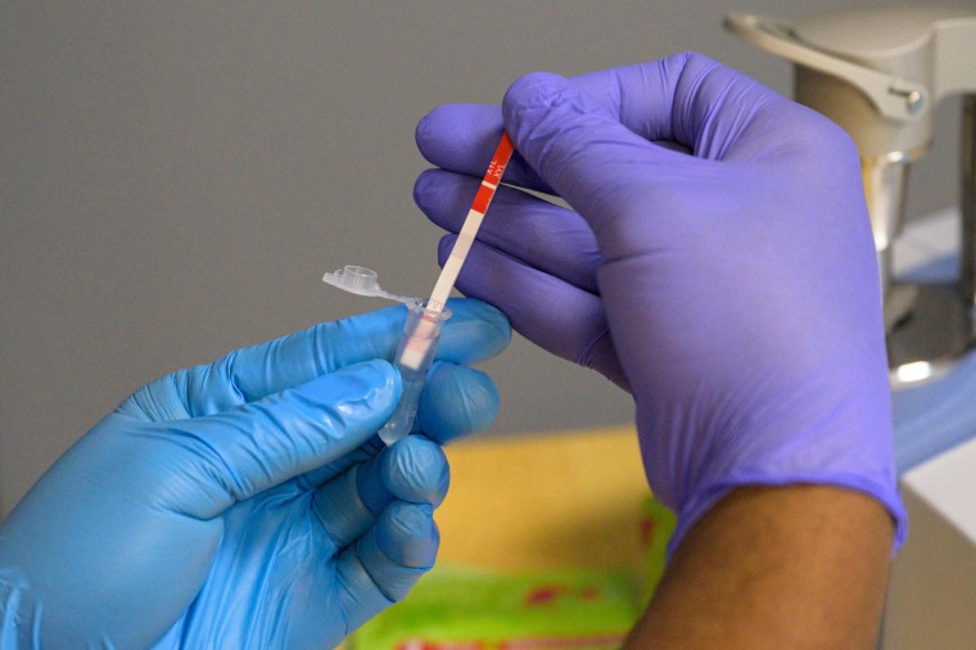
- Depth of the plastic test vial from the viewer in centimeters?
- Somewhere near 38.0 cm.
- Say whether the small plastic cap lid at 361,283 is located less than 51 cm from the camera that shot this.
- Yes
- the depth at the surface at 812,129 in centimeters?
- It's roughly 37.1 cm from the lens.
